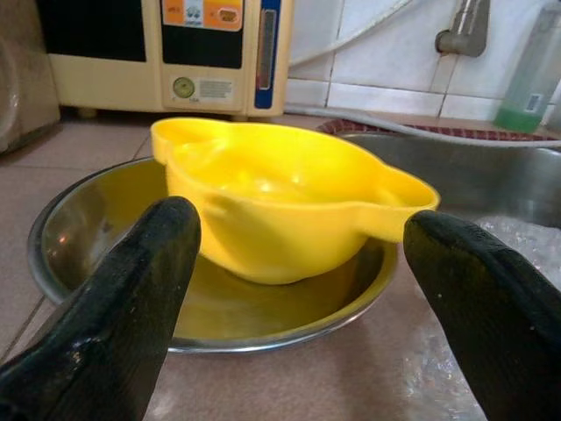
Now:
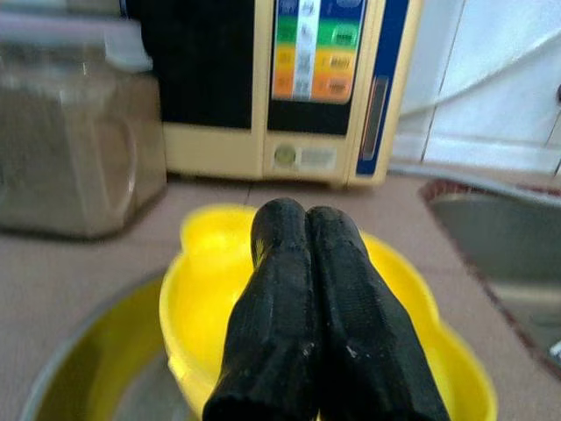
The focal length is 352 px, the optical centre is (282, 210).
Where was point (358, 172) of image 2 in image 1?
[257, 103]
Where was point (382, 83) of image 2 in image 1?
[270, 15]
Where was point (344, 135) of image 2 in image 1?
[239, 65]
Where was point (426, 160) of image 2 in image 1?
[329, 105]
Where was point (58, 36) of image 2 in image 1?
out of view
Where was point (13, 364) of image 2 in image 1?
out of view
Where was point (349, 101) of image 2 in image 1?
[241, 29]
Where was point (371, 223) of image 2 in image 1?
hidden
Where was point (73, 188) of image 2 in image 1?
out of view
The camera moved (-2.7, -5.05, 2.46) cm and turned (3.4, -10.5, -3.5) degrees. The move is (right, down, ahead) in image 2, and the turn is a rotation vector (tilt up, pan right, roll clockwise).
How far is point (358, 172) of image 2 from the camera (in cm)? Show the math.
Same point in image 1: (257, 103)
Lens distortion: small
Without the rotation = (257, 103) rotated by (-3.4, 10.5, 3.5) degrees = (327, 126)
Disparity in y = 126 - 172 = -46 px
Pixels from centre = 126 - 210 = -84 px
Depth = (focal length * move down - pixels from centre * move ahead) / disparity = (352 * (-5.05) - (-84) * 2.46) / (-46) = (-1777.6 - (-206.64)) / (-46) = -1570.96 / (-46) = 34.2 cm
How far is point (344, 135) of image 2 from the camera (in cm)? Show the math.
Same point in image 1: (239, 65)
Lens distortion: small
Without the rotation = (239, 65) rotated by (-3.4, 10.5, 3.5) degrees = (312, 89)
Disparity in y = 89 - 135 = -46 px
Pixels from centre = 89 - 210 = -121 px
Depth = (focal length * move down - pixels from centre * move ahead) / disparity = (352 * (-5.05) - (-121) * 2.46) / (-46) = (-1777.6 - (-297.66)) / (-46) = -1479.94 / (-46) = 32.2 cm
